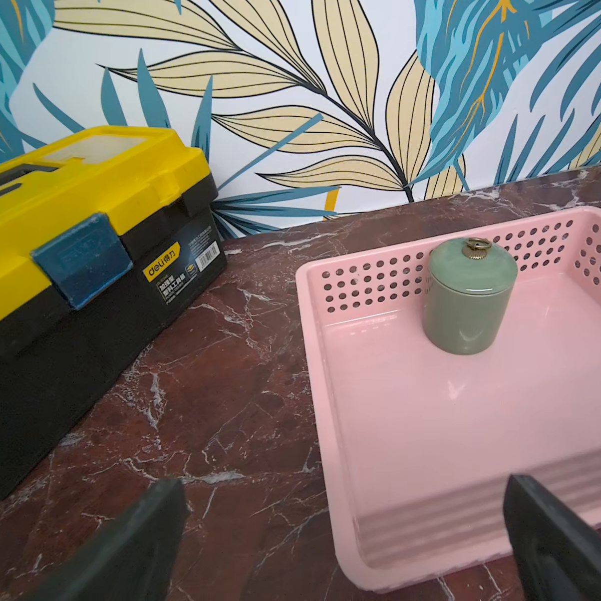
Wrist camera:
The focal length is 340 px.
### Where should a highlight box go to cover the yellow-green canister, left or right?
right

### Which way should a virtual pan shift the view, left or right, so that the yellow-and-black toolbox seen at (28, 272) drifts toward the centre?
left

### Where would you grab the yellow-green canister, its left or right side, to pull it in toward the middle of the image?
left

